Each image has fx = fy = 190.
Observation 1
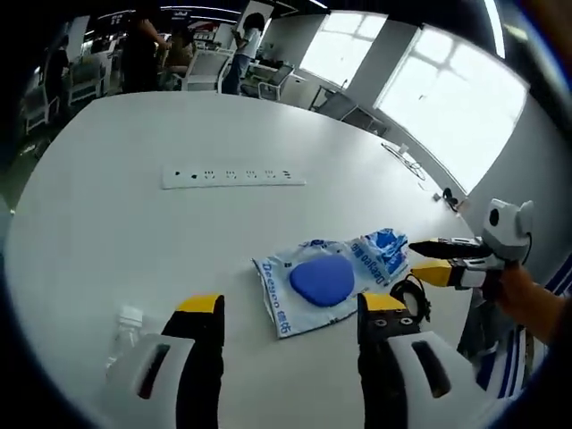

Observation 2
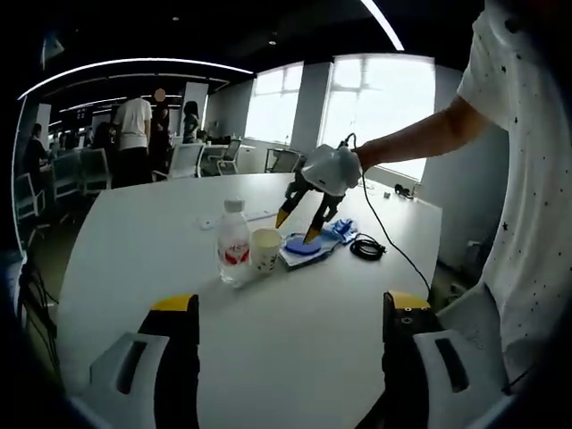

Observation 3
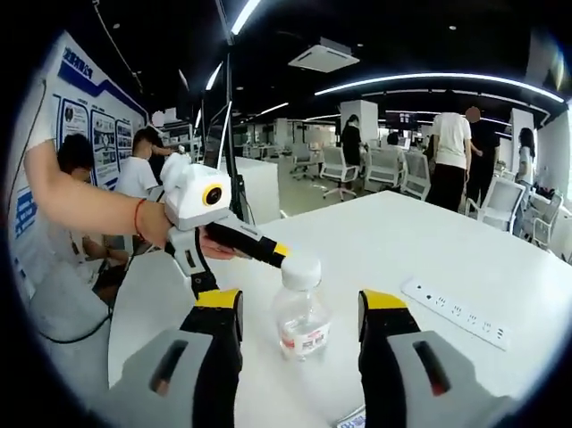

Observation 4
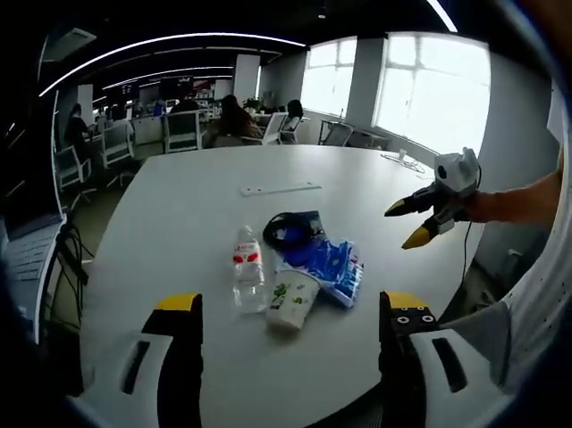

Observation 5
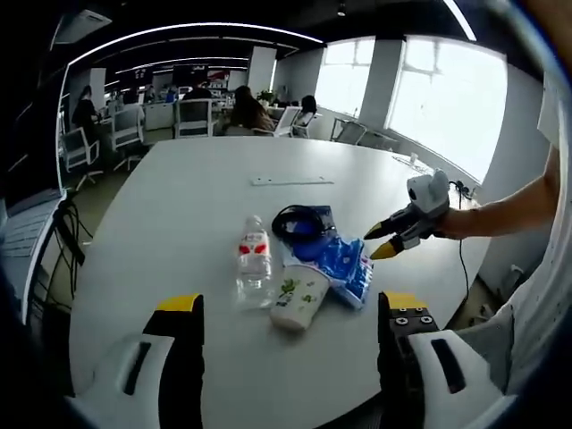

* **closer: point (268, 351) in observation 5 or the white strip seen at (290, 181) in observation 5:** point (268, 351) in observation 5
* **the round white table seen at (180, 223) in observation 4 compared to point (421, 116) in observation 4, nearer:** round white table seen at (180, 223) in observation 4
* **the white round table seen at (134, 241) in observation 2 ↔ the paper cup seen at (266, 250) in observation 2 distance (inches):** 14.8
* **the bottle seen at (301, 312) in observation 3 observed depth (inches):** 5.7
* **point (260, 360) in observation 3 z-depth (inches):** 7.7
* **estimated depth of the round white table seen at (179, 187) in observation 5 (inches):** 19.0
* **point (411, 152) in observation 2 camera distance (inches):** 10.8
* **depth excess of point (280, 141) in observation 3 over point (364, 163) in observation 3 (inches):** 82.9
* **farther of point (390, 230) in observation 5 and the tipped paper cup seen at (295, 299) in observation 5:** point (390, 230) in observation 5
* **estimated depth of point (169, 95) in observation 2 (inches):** 167.7
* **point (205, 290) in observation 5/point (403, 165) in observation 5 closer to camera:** point (205, 290) in observation 5
